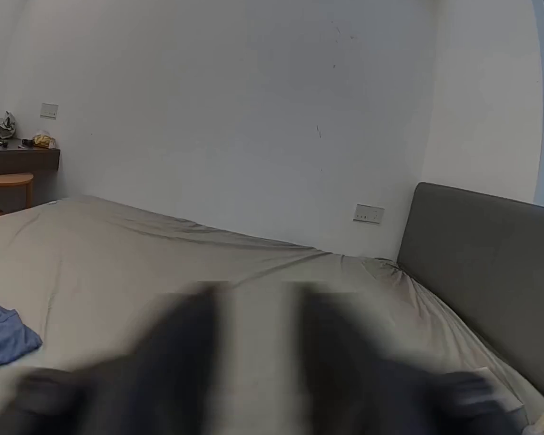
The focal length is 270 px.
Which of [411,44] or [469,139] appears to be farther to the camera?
[411,44]

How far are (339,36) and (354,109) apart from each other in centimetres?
44.4

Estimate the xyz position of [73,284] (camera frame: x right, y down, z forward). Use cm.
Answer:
(-57.8, 22.4, 64.9)

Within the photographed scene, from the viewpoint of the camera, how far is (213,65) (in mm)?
1308

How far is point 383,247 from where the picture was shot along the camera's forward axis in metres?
1.560

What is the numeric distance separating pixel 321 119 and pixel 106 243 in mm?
1225

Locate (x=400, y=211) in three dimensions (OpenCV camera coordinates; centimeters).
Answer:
(76.6, -1.6, 150.9)

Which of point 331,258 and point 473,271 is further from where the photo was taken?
point 331,258

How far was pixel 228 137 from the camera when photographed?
4.607 ft

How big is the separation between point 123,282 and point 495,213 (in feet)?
4.352

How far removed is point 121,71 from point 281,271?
1458 mm

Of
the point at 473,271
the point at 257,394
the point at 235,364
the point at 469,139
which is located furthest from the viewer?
the point at 469,139

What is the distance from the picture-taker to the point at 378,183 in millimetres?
1472

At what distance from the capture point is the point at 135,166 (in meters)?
1.432

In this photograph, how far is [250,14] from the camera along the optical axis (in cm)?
123.8

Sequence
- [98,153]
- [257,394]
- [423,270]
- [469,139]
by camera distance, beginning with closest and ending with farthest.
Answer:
[257,394] < [469,139] < [423,270] < [98,153]

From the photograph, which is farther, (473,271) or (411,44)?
(411,44)

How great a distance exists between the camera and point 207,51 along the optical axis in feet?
4.222

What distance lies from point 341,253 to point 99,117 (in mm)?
1692

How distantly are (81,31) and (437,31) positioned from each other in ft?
7.907

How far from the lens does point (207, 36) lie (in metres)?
1.265

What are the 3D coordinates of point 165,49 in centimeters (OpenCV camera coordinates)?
(-62.5, -96.0, 127.4)

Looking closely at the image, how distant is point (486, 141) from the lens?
36.86 inches
